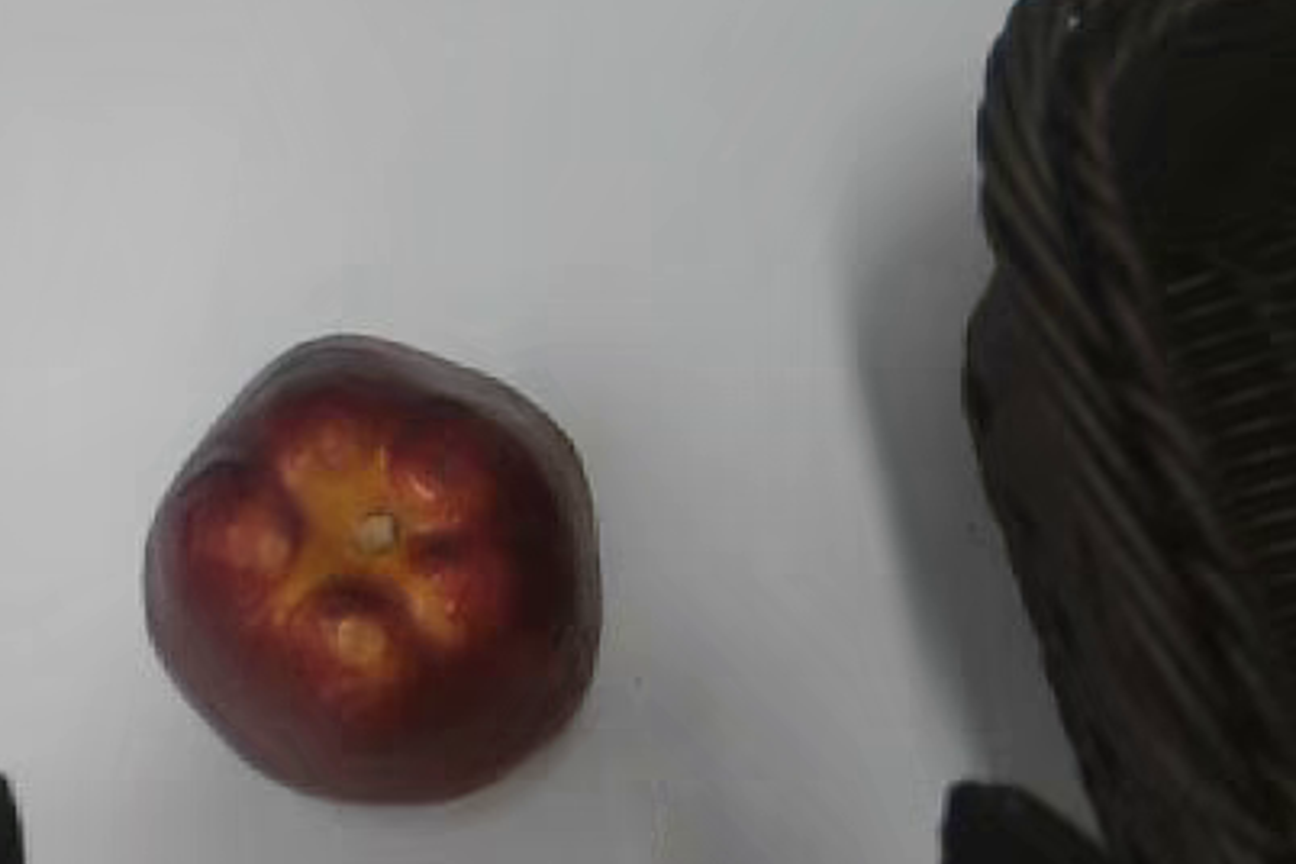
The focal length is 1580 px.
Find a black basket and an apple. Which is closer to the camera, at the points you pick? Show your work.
Black basket: pixel (1220, 394), depth ~ 32.0 cm
Apple: pixel (372, 572), depth ~ 22.6 cm
Compare the depths: 22.6 < 32.0
Closer to the camera: apple
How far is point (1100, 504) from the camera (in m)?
0.23
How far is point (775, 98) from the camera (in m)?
0.33
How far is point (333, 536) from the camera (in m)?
0.23
